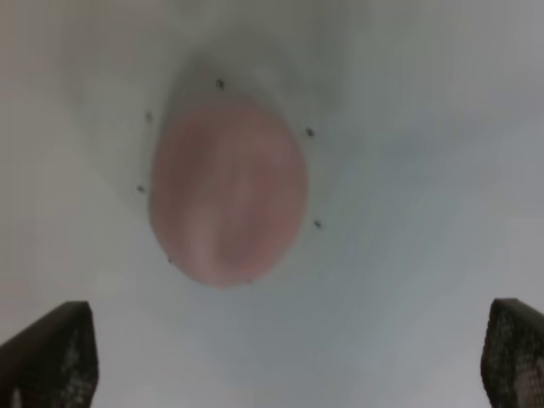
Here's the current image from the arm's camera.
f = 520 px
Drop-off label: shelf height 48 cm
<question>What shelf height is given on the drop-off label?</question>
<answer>The shelf height is 48 cm.</answer>
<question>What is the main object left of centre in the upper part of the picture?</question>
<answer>It is a smooth, rounded pink object, but it is too blurry to say exactly what it is.</answer>
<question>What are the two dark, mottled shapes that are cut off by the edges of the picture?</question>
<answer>They look like the tips of the gripper's fingers.</answer>
<question>Please give distance of the spot at pixel x=64, y=210 from the peach seen at x=228, y=189. (Unit: cm) Roughly is fine. Answer in a sentence.</question>
<answer>The estimated distance from the peach seen at x=228, y=189 to the spot at pixel x=64, y=210 is 7 centimetres.</answer>
<question>What's the distance to the spot at pixel x=64, y=210 from the camera position? (Unit: cm) Roughly is fine. Answer in a sentence.</question>
<answer>The camera depth at the spot at pixel x=64, y=210 is 22 centimetres.</answer>
<question>What's the distance between the spot at pixel x=330, y=184 and the spot at pixel x=493, y=96? (Unit: cm) Roughly is fine. Answer in a sentence.</question>
<answer>A straight line from the spot at pixel x=330, y=184 to the spot at pixel x=493, y=96 would be 7 centimetres long.</answer>
<question>How far from the camera would you say the peach seen at x=228, y=189 is? (Unit: cm) Roughly is fine. Answer in a sentence.</question>
<answer>From the lens, the peach seen at x=228, y=189 is about 21 centimetres away.</answer>
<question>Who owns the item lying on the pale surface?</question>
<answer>Can't tell from the photo.</answer>
